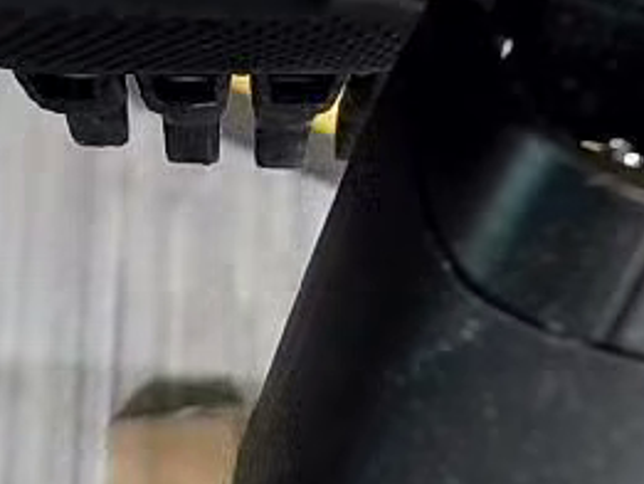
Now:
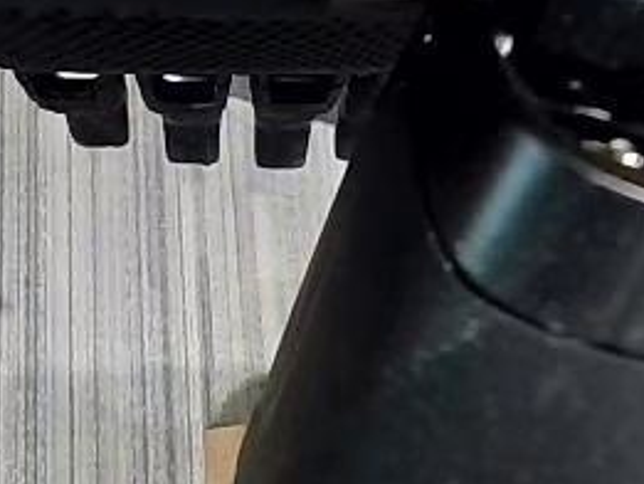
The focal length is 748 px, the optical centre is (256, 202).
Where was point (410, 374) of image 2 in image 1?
on the gripper
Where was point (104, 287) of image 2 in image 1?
[31, 283]
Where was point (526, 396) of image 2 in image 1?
on the gripper
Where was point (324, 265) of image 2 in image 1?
on the gripper
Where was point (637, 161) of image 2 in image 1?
on the gripper
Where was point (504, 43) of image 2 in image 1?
on the gripper
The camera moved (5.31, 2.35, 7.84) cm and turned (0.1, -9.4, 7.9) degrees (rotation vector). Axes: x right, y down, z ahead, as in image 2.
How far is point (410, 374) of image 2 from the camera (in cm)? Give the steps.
Match in image 1: it moves with the camera, so can't triangulate
Estimated depth ≈ 7.0 cm
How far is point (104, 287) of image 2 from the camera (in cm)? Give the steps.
Match in image 1: (31, 283)
Lens distortion: small
Without the rotation = (31, 283) rotated by (-0.1, 9.4, -7.9) degrees = (172, 302)
Parallax in x = 172 - 104 = 68 px
Pixels from centre = 172 - 256 = -84 px
Depth = (focal length * move right - pixels from centre * move ahead) / parallax = (748 * 5.31 - (-84) * 7.84) / 68 = (3971.88 - (-658.56)) / 68 = 4630.44 / 68 = 68.1 cm
